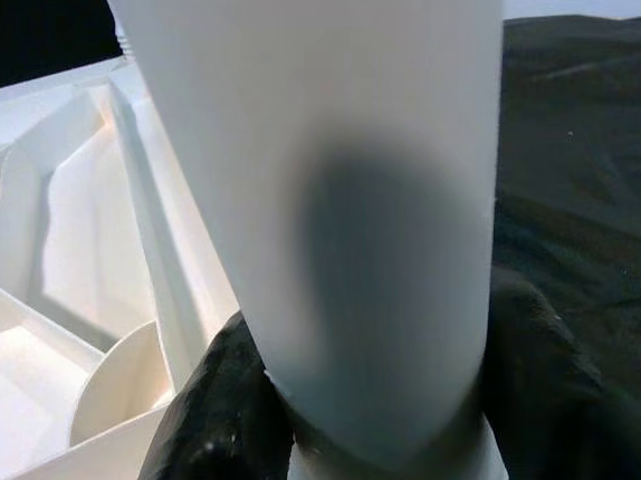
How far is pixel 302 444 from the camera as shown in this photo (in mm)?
72

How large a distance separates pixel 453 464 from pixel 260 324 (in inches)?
1.56

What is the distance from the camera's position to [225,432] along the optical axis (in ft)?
0.19

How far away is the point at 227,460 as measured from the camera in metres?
0.06

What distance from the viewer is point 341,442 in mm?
65

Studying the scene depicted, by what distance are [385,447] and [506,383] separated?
0.02m

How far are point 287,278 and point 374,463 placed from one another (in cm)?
3.4

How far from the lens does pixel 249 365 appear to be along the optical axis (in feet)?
0.21

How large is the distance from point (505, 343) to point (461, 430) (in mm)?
15

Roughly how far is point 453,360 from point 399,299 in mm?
14

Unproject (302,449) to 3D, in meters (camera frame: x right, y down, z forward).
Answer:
(-0.003, 0.034, 0.073)

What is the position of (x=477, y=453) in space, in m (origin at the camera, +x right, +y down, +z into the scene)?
(0.026, 0.036, 0.074)

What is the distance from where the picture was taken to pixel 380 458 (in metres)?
0.07

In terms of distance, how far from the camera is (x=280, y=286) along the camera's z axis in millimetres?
54

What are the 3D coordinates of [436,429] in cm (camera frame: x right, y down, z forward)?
(1.7, 2.7, 6.4)

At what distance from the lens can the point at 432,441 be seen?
0.215 feet

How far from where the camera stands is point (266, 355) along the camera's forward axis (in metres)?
0.06
